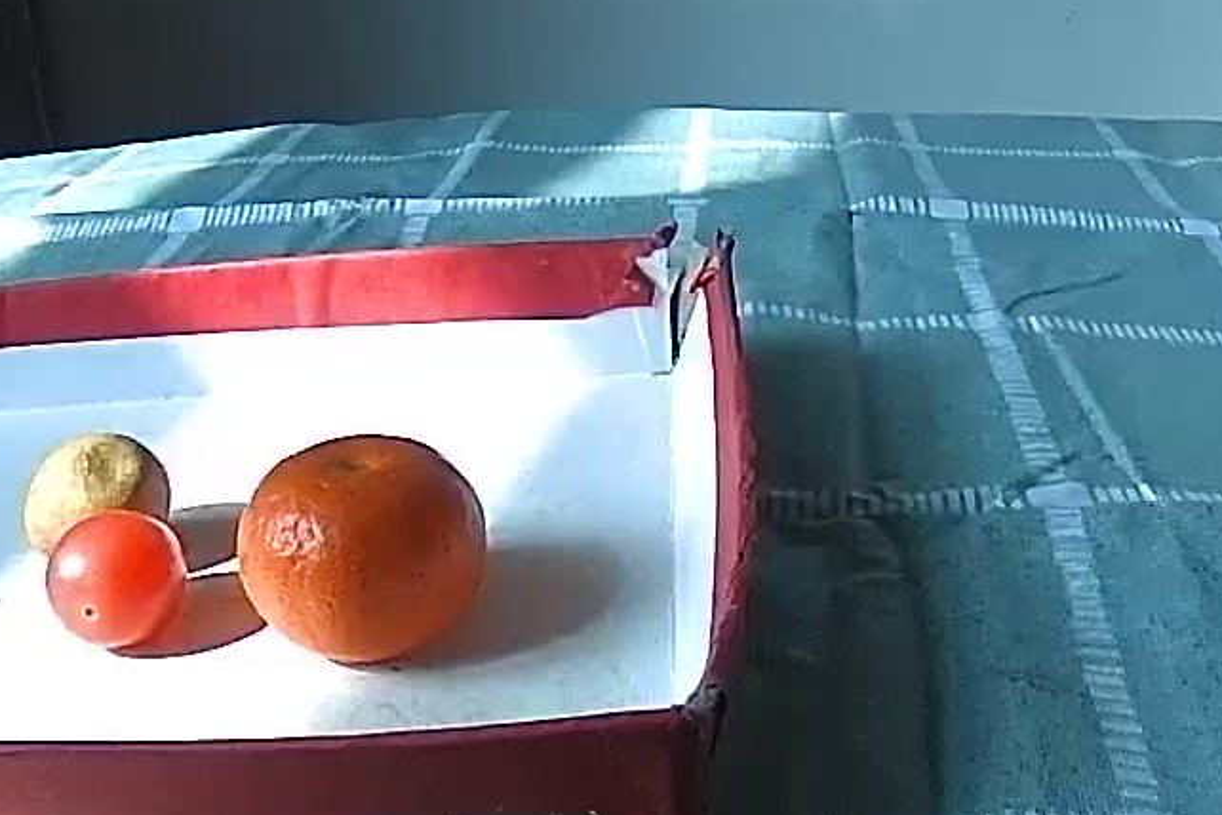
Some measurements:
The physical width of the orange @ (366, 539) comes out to 43mm.
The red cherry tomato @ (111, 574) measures 26mm across.
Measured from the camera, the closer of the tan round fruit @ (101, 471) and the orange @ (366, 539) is the orange.
